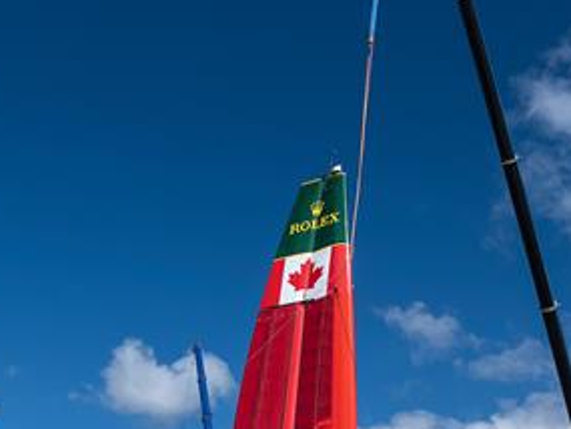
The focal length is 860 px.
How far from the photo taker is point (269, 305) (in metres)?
20.8

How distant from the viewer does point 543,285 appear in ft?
90.0

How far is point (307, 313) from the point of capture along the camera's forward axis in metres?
19.9

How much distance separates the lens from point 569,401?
27.1 metres

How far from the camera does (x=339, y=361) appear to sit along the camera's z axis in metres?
18.7

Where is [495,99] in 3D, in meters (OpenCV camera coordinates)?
(6.80, -3.64, 27.41)

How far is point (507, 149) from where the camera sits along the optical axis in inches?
1089

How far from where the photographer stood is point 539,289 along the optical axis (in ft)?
90.3

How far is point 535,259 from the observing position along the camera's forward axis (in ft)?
89.7

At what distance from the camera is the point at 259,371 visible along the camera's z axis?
19843 millimetres
